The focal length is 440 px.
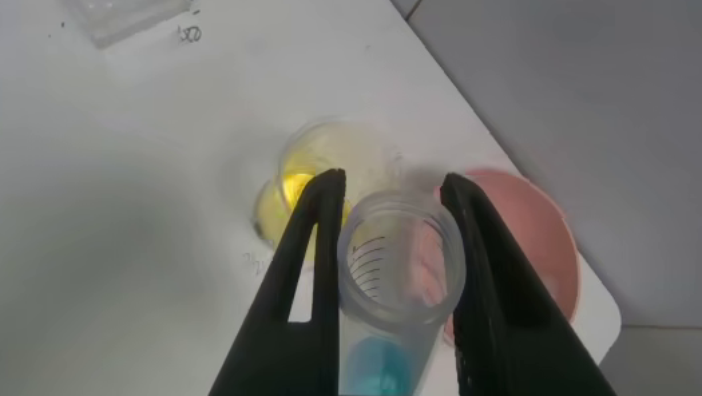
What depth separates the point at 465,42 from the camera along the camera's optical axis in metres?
0.403

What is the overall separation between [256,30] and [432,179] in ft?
0.681

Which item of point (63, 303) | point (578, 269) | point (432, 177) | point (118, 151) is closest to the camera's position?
point (63, 303)

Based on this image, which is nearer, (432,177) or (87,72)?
(87,72)

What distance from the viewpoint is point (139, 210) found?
0.316 meters

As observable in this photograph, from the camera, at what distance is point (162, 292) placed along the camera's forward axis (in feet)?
1.008

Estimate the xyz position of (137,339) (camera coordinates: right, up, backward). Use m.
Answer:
(-0.146, -0.096, -0.295)

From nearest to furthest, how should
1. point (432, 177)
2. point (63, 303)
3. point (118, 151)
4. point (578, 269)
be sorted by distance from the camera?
point (63, 303) → point (118, 151) → point (578, 269) → point (432, 177)

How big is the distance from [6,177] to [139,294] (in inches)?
4.68

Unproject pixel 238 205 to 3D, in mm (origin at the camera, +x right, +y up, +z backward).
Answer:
(-88, -6, -341)

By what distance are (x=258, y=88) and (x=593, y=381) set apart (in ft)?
1.139

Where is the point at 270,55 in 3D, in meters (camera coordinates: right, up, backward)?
(-0.070, 0.125, -0.383)

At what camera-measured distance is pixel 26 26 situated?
322mm

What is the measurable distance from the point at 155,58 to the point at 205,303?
7.77 inches

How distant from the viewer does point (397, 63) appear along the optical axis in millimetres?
427

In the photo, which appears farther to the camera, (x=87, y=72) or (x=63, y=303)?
(x=87, y=72)

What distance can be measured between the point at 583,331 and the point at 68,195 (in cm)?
46.6

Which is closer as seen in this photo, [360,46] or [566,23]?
[566,23]

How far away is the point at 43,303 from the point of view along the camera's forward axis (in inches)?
11.11

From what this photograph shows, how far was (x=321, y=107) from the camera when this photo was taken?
38.7cm

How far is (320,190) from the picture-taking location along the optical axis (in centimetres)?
11.8

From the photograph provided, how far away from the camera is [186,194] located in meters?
0.330

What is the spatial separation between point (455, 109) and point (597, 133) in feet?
0.431
